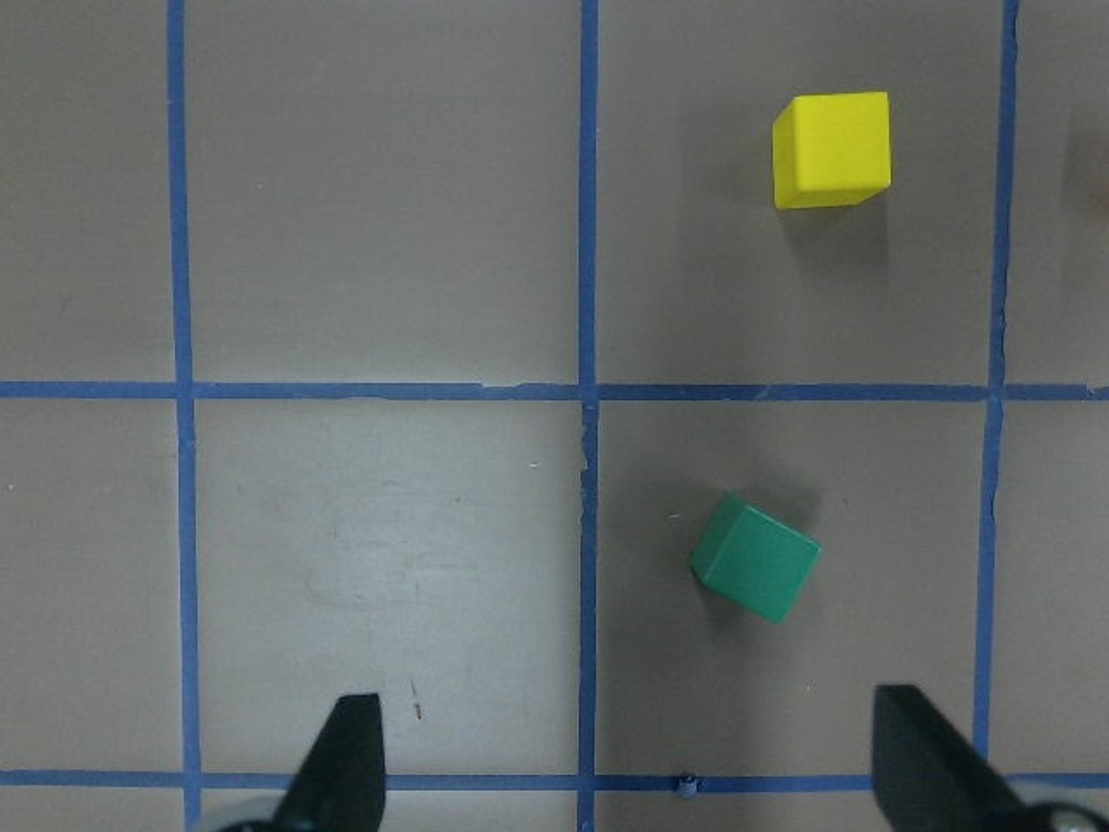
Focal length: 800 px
The distance between the lens and the green block located at (752,559) is forty-three centimetres.
The yellow block located at (829,137) lies at roughly forty-two centimetres from the camera.
Side to side, the width of the green block located at (752,559) is about six centimetres.
The actual distance between the green block located at (752,559) and the yellow block located at (829,137) is close to twenty-two centimetres.
